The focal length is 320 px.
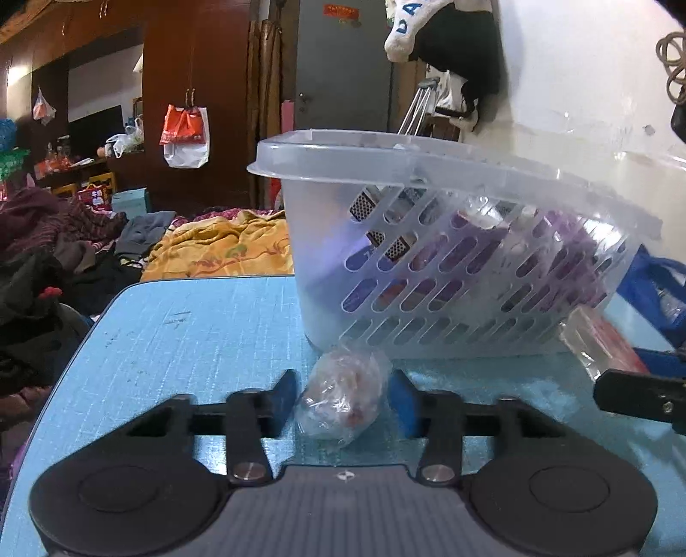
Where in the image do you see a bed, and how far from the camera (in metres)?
[223,249], 0.889 metres

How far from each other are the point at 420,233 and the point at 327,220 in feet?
0.148

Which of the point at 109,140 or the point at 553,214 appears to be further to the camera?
the point at 109,140

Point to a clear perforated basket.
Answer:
(449, 266)

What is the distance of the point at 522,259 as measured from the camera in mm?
158

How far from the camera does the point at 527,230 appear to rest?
0.146 meters

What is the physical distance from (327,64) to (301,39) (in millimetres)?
295

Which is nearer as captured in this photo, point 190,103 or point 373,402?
point 373,402

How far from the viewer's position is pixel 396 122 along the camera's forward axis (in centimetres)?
221.5

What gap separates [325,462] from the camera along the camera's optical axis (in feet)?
0.454

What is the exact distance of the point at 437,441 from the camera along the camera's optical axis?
70 millimetres

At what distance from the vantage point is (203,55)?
4.826 feet

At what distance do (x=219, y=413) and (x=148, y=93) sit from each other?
241.6 cm

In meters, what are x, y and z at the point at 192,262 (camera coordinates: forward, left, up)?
(0.820, 0.420, 0.114)

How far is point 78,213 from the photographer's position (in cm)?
89.8

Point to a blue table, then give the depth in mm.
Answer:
(180, 343), 202 mm

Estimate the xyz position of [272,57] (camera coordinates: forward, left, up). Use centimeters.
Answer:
(184.3, 53.2, 185.8)

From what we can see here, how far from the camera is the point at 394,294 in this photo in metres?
0.172

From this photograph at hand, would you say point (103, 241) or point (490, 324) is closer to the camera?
point (490, 324)

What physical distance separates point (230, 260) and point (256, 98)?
1.795 meters
